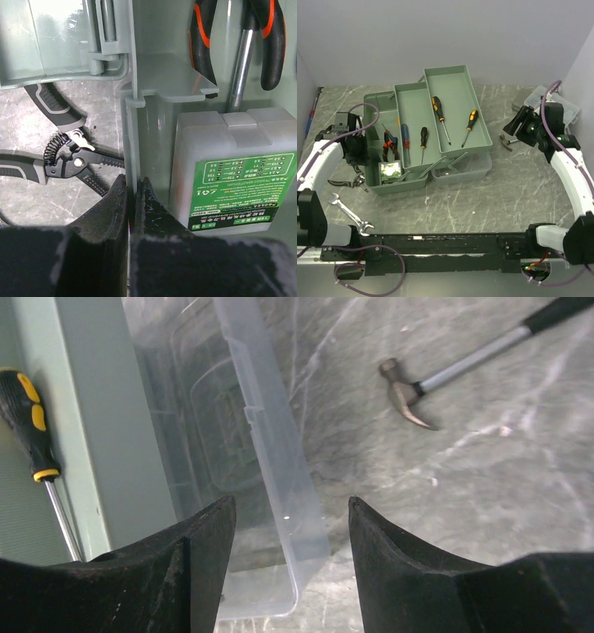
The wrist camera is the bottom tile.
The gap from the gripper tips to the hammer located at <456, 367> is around 0.21 meters.
